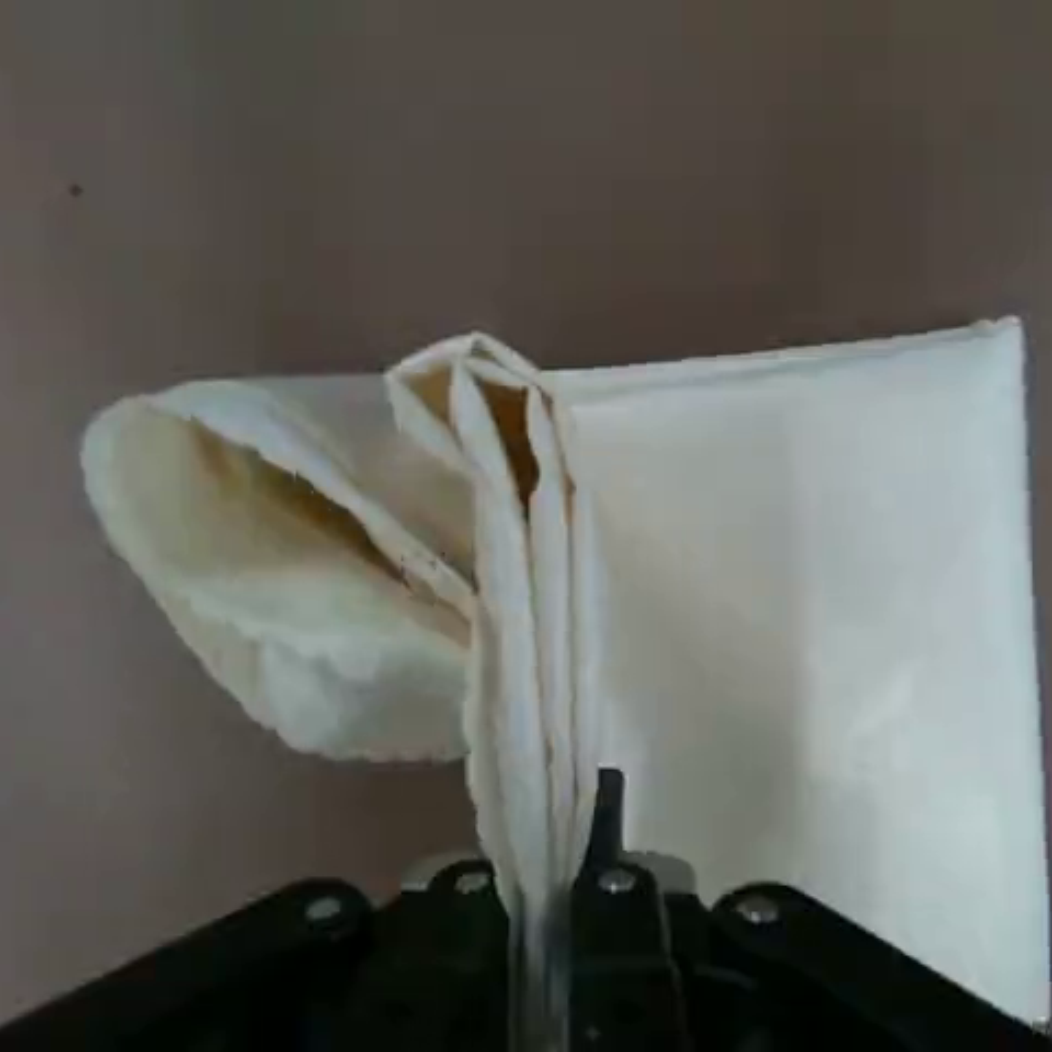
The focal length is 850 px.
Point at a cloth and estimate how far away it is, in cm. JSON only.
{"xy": [730, 579], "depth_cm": 24.4}
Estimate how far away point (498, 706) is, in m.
0.13
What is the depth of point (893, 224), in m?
0.28
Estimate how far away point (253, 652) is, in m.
0.22
